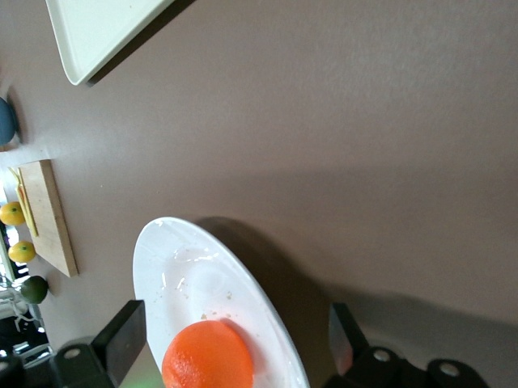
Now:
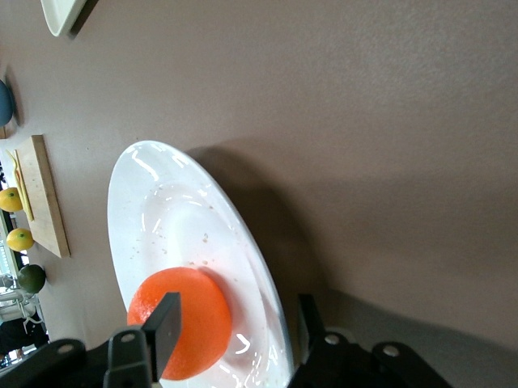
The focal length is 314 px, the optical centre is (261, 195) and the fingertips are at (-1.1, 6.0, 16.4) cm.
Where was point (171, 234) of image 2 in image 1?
[194, 285]
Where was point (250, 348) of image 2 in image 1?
out of view
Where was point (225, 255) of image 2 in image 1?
[248, 313]
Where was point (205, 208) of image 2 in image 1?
[227, 271]
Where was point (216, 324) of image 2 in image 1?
[242, 376]
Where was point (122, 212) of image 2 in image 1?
[147, 265]
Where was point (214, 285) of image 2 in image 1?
[237, 336]
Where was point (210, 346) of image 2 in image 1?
out of view
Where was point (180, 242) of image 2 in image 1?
[204, 293]
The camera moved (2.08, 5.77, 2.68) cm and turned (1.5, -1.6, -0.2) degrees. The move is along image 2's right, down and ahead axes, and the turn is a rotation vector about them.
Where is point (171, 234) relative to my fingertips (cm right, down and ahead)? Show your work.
Match in image 1: (194, 285)
Lens distortion: small
Without the rotation = (194, 285) rotated by (-1.5, 1.6, 0.2) degrees = (202, 293)
Shift in y = 293 - 234 = 59 px
Pixels from centre = 293 - 195 = 98 px
Depth = (focal length * move down - pixels from centre * move ahead) / shift = (314 * 5.77 - 98 * 2.68) / 59 = (1811.78 - 262.64) / 59 = 1549.14 / 59 = 26.3 cm
Right of the camera = (x - centre x) * depth / focal length = (171 - 261) * 26.3 / 314 = -7.5 cm
Down from the camera = (y - centre y) * depth / focal length = (234 - 195) * 26.3 / 314 = 3.3 cm
From the fingertips = (right, down, depth) - fingertips = (-7.5, 3.3, 26.3) - (-1.1, 6.0, 16.4) = (-6.4, -2.7, 9.9) cm
If I closed now, would that point be between the fingertips? no
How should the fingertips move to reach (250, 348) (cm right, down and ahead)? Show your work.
Match in image 1: out of view, so can't triangulate
Estimated depth ~ 21.3 cm
Right of the camera = (x - centre x) * depth / focal length = (250 - 261) * 21.3 / 314 = -0.7 cm
Down from the camera = (y - centre y) * depth / focal length = (348 - 195) * 21.3 / 314 = 10.4 cm
From the fingertips = (right, down, depth) - fingertips = (-0.7, 10.4, 21.3) - (-1.1, 6.0, 16.4) = (0.4, 4.4, 4.9) cm
If I closed now, would that point be between the fingertips? no
